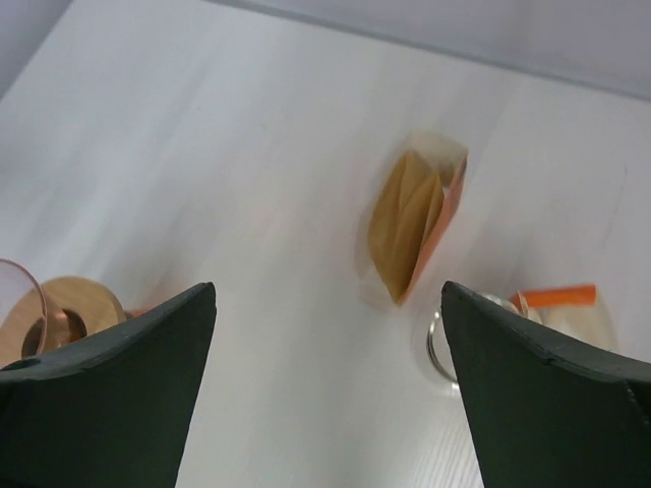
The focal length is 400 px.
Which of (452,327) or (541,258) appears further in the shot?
(541,258)

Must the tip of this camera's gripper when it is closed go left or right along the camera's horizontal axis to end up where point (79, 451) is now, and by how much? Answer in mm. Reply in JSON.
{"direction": "left", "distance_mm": 42}

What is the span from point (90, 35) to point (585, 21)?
2.348 feet

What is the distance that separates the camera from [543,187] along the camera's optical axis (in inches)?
17.69

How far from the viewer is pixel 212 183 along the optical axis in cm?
52.9

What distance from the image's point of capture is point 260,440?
41.6 cm

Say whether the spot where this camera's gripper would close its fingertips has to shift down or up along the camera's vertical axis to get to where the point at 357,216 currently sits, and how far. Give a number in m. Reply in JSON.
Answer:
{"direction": "up", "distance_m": 0.048}

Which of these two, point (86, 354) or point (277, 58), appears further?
point (277, 58)

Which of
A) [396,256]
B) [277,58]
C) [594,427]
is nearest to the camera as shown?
[594,427]

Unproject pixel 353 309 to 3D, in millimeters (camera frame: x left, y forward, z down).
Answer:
(-32, 445, 75)

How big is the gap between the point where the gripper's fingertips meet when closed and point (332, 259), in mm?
319

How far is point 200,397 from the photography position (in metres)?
0.44

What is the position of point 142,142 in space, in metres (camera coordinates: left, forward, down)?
(0.260, 0.570, -0.141)

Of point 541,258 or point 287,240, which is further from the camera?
point 287,240

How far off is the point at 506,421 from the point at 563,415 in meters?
0.03

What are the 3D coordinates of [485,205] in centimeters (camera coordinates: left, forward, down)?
(-18.4, 45.5, -4.1)

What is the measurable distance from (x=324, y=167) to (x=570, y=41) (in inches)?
12.07

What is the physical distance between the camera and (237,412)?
0.43 meters

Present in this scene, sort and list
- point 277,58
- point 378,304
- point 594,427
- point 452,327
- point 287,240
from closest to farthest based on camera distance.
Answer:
point 594,427 → point 452,327 → point 378,304 → point 287,240 → point 277,58

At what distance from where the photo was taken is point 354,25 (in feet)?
1.82

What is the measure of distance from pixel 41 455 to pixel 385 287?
0.40 m

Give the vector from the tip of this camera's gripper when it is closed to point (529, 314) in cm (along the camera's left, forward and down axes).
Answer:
(-15.4, 14.5, 3.8)

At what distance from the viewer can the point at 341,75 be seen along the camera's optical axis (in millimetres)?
552

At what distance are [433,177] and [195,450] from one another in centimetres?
37.2

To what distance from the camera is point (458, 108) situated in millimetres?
503

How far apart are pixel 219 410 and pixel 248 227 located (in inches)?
8.42

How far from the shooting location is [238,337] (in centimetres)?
45.6
